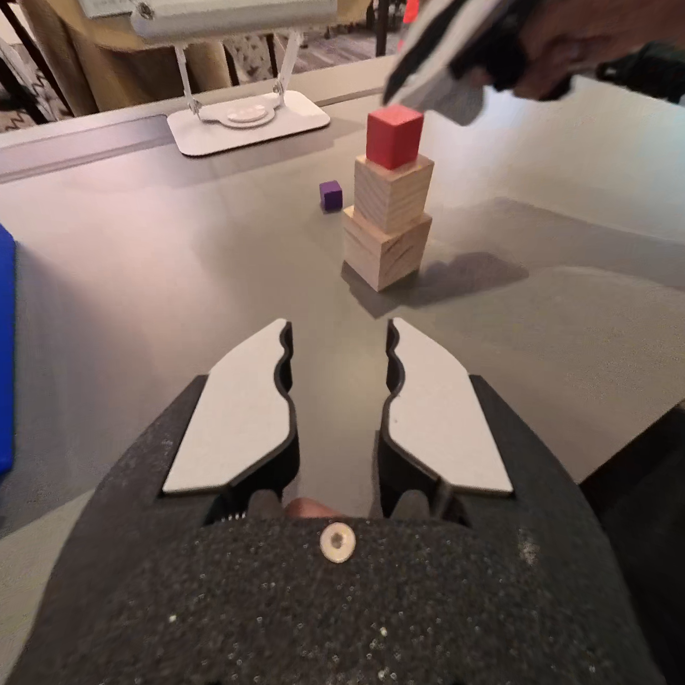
1. Check which of the medium wooden cube at [392, 192] and the large wooden cube at [385, 252] is farther from the camera.
large wooden cube
2. Check which of the red cube at [395, 135] and the small purple cube at [330, 196] is farther from the camera.
small purple cube
3. Check which of the spot at [309, 220] and the blue bin at [5, 352] is farther from the camera.
spot at [309, 220]
